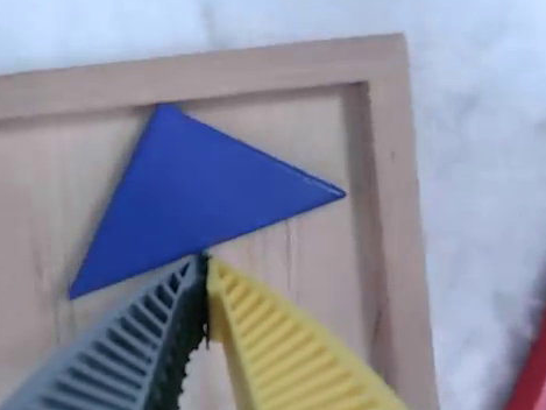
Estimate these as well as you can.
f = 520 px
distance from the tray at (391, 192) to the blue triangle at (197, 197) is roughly 4.8 centimeters
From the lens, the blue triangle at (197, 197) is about 12.2 centimeters away.
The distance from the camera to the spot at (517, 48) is 13.1 centimeters.
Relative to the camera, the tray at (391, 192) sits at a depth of 13.1 centimeters.
